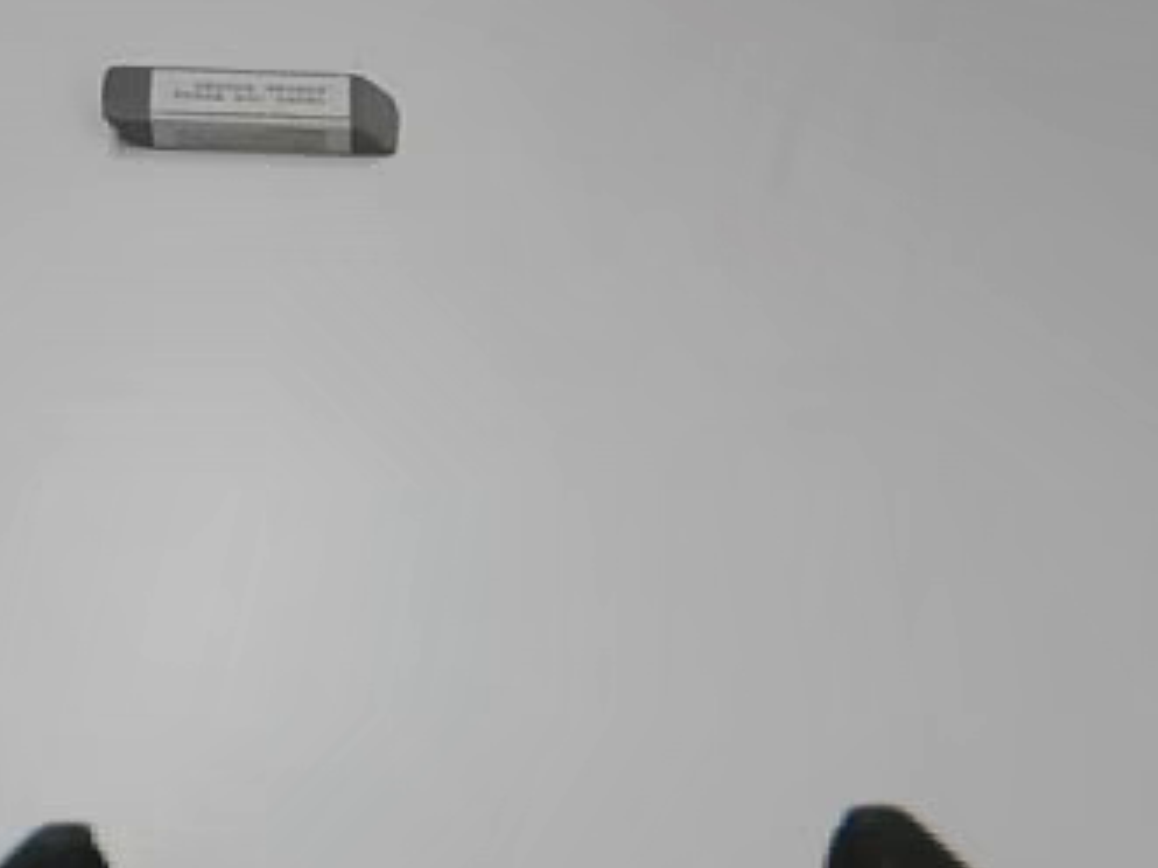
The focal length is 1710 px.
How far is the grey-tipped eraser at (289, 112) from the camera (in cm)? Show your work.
Physical span ≈ 6.4 cm
Endpoints: (102, 105), (396, 116)
Span in the image = √((396 - 102)² + (116 - 105)²) = 294 px
Distance = focal length × physical span / span in the image = 1710 × 6.4 / 294 = 37.2 cm
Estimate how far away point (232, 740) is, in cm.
33.0
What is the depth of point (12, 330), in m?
0.362
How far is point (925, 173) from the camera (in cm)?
39.6
